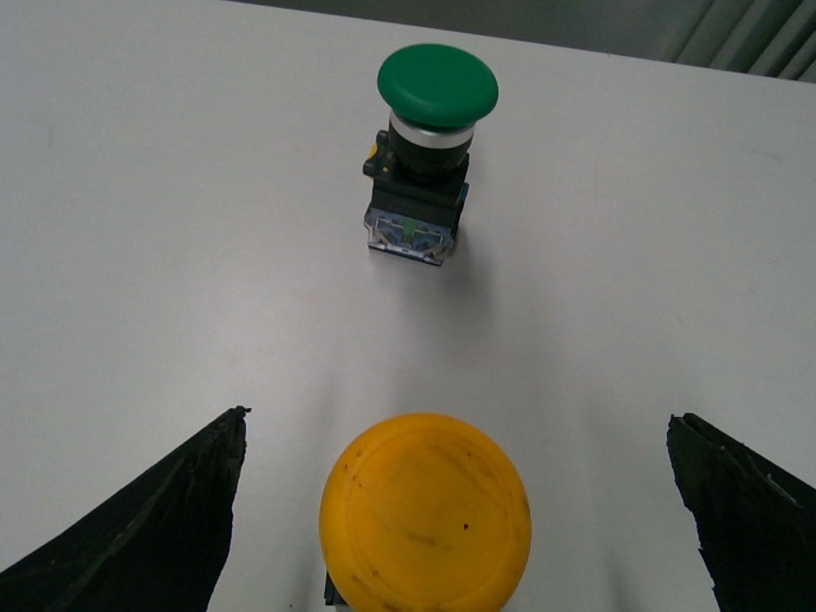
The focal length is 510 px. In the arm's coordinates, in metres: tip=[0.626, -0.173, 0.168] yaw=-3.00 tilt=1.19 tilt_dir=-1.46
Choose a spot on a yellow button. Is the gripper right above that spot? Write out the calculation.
Yellow button: at (423, 514)
Where the gripper would land: (449, 426)
Error right in the image ≈ -0.007 m
Error up in the image ≈ -0.019 m
Image right, in the arm's axes = (cos(yaw), sin(yaw)) = (cos(-3.00), sin(-3.00)) = (-0.990, -0.141)
Image up, in the arm's axes = (-sin(yaw), cos(yaw)) = (0.141, -0.990)
Move = error right × image right + error up × image up = -0.007 × (-0.990, -0.141) + (-0.019) × (0.141, -0.990) = (0.004, 0.020) m
Target = tip + move = (0.626, -0.173) + (0.004, 0.020) = (0.630, -0.153) m
Length of the move = √(0.004² + 0.020²) = 0.02040 m
Lined up (within 0.02 m)? 0.02040 ≥ 0.02, so no
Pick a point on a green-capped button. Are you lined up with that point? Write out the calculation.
Green-capped button: at (434, 115)
Where the gripper would land: (449, 426)
Error right in the image ≈ -0.003 m
Error up in the image ≈ 0.094 m
Image right, in the arm's axes = (cos(yaw), sin(yaw)) = (cos(-3.00), sin(-3.00)) = (-0.990, -0.141)
Image up, in the arm's axes = (-sin(yaw), cos(yaw)) = (0.141, -0.990)
Move = error right × image right + error up × image up = -0.003 × (-0.990, -0.141) + 0.094 × (0.141, -0.990) = (0.016, -0.093) m
Target = tip + move = (0.626, -0.173) + (0.016, -0.093) = (0.642, -0.266) m
Length of the move = √(0.016² + (-0.093)²) = 0.094 m
Lined up (within 0.02 m)? 0.094 ≥ 0.02, so no
